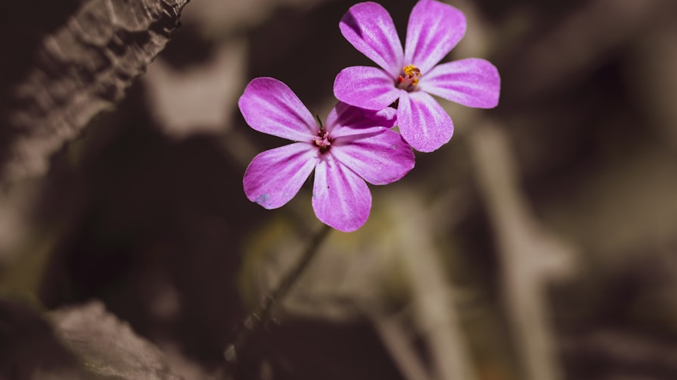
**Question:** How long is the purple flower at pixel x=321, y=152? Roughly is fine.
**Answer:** 14 mm.

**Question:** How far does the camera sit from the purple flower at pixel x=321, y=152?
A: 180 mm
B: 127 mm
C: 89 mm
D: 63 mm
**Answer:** C: 89 mm

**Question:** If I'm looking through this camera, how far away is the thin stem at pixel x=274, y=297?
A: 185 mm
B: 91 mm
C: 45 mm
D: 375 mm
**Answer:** B: 91 mm

